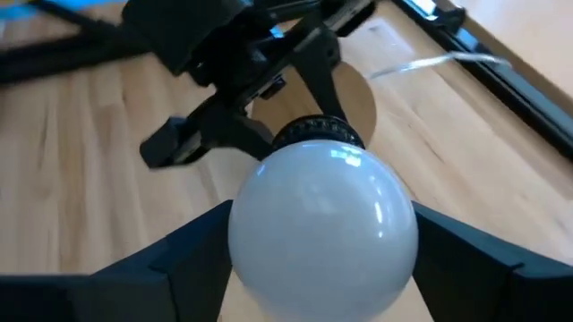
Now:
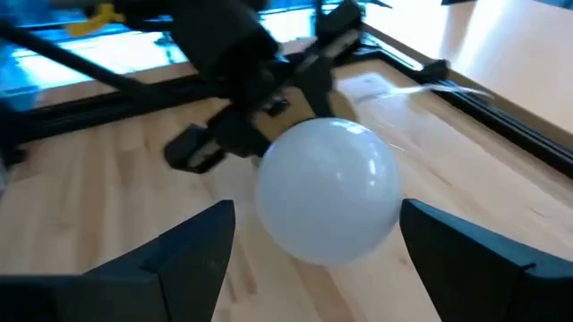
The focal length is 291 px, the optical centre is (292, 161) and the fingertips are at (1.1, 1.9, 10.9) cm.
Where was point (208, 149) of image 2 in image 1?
[192, 143]
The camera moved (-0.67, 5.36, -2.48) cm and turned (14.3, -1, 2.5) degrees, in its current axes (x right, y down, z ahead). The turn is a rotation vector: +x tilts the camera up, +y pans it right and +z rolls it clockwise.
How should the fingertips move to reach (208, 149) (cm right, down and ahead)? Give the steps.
Match in image 1: (192, 143)
Lens distortion: small
With the camera's turn undone = (192, 143) rotated by (-14.3, 1, -2.5) degrees = (197, 221)
Disparity in y = 221 − 149 = 72 px
Pixels from centre = 221 − 161 = 60 px
Depth = (focal length × move down − pixels from centre × move ahead) / disparity = (291 × 5.36 − 60 × (-2.48)) / 72 = (1559.76 − (-148.8)) / 72 = 1708.56 / 72 = 23.7 cm
Right of the camera = (x − centre x) × depth / focal length = (208 − 292) × 23.7 / 291 = -6.8 cm
Down from the camera = (y − centre y) × depth / focal length = (149 − 161) × 23.7 / 291 = -1.0 cm
Offset = (right, down, depth) − fingertips = (-6.8, -1.0, 23.7) − (1.1, 1.9, 10.9) = (-7.9, -2.9, 12.8) cm
Between the fingers? no
